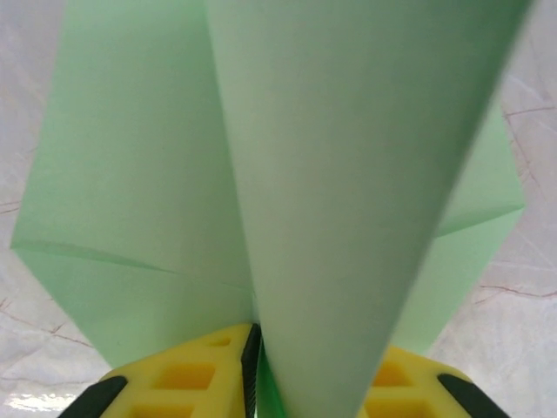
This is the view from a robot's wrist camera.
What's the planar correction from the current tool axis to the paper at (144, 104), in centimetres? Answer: 3.0 centimetres to the left; 6.0 centimetres up.
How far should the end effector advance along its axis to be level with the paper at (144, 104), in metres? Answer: 0.010 metres.
